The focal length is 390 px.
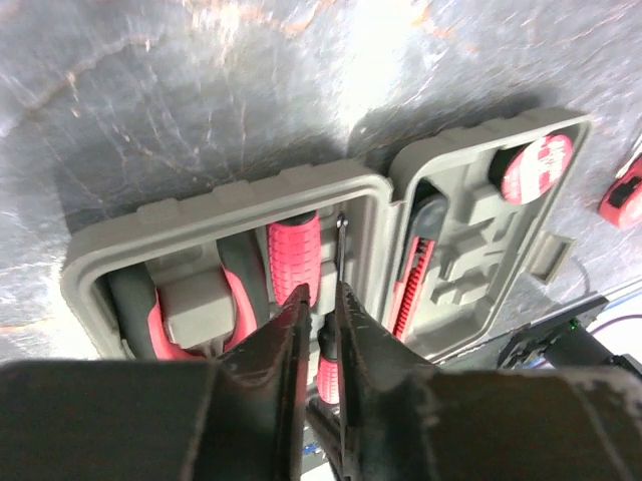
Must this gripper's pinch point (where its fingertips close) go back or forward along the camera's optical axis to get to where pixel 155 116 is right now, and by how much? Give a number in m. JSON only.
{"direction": "back", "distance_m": 0.026}

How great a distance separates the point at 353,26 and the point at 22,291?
0.15 metres

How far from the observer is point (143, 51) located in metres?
0.11

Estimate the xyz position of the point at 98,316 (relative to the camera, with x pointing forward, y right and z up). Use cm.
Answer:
(12.9, -7.6, -2.5)

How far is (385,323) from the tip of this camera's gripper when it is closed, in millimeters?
97

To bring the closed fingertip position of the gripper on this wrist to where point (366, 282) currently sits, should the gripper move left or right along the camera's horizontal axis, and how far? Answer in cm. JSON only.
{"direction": "right", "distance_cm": 2.2}

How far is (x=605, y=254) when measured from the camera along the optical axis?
0.43 meters

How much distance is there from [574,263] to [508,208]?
21.8 centimetres

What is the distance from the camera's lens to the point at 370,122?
0.539 feet

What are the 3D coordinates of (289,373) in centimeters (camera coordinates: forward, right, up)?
(7.4, -0.7, -2.5)

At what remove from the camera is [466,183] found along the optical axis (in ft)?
0.69

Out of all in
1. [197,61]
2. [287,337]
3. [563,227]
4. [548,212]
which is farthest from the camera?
[563,227]

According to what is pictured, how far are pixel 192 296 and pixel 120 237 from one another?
41 mm

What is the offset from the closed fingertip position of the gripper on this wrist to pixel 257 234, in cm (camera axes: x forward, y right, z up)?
(0.5, -2.5, 2.2)

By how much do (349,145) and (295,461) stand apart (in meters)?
0.12

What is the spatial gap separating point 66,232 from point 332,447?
14.8 centimetres

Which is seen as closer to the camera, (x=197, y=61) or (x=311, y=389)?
(x=197, y=61)

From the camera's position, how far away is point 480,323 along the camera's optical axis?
323 mm

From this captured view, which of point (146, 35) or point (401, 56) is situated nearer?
point (146, 35)

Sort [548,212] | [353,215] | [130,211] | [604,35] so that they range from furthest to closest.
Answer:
[548,212] → [604,35] → [353,215] → [130,211]

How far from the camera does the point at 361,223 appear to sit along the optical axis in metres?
0.17

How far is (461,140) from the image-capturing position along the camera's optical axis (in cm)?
17.1

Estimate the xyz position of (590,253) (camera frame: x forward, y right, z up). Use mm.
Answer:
(405, 274, -12)

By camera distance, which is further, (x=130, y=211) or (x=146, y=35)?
(x=130, y=211)

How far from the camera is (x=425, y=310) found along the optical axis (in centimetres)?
28.2

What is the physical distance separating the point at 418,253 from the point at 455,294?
0.08m

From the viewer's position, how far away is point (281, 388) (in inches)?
2.45
